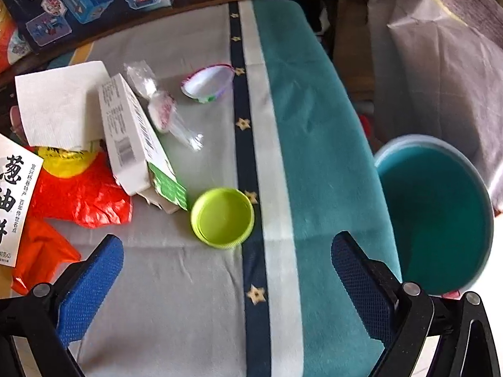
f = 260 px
Operator: Quick one: the red plastic bag or the paper napkin, which is farther out from the camera? Reply in plain English.
Robot: Between the paper napkin and the red plastic bag, the more distant from the lens is the paper napkin.
Operator: What's the camera depth reading for the small white bowl? Reply in plain English.
Robot: Seen from the camera, the small white bowl lies at a depth of 0.323 metres.
Operator: will need to grip the green lid, how wide is it
Reply in plain English.
Robot: To fit around the green lid, the fingers should spread 0.059 metres.
Operator: Which has the larger distance to the camera, the white-and-green carton or the teal bin? Reply in plain English.
Robot: When the white-and-green carton and the teal bin are compared by camera distance, the farther is the teal bin.
